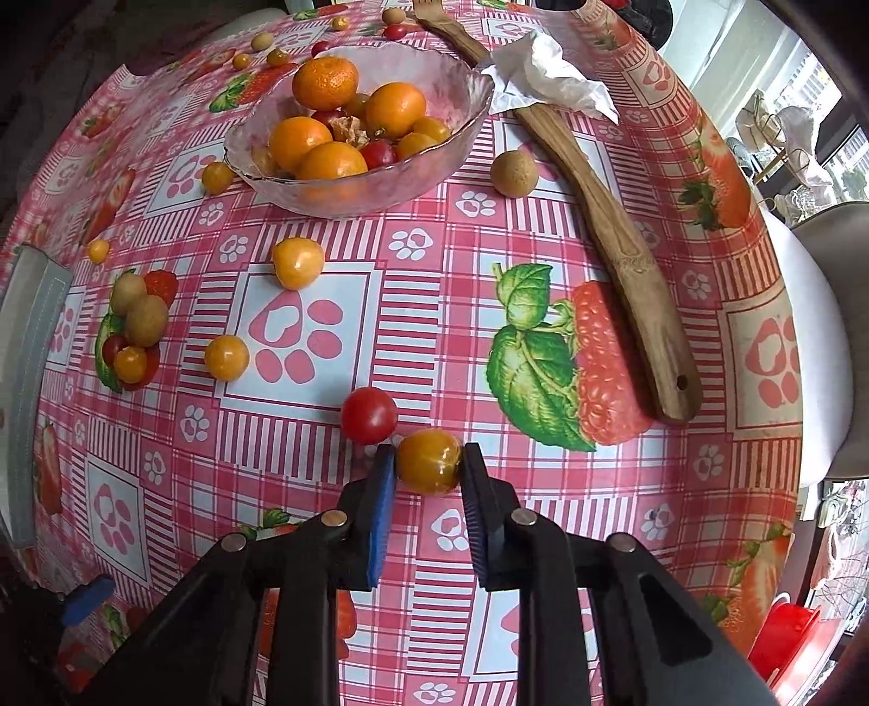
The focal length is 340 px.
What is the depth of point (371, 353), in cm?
13.9
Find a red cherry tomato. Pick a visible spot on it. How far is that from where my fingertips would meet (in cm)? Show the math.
Where the fingertips would meet: pixel (429, 462), depth ~ 12.9 cm
Red cherry tomato: pixel (370, 416), depth ~ 11.9 cm
Ahead = object depth - fingertip depth = 11.9 - 12.9 = -1.0 cm
Right of the fingertips ~ -2.1 cm
Down from the fingertips ~ -2.0 cm
Total distance = sqrt(ahead**2 + right**2 + down**2) = sqrt((-1.0)**2 + (-2.1)**2 + (-2.0)**2) = 3.1 cm
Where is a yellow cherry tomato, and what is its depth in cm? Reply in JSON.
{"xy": [429, 462], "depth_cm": 10.9}
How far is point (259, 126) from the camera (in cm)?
13.0
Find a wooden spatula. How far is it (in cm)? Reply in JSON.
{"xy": [614, 239], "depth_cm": 13.8}
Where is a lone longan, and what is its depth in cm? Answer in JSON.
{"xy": [515, 172], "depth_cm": 13.4}
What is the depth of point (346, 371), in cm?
13.8
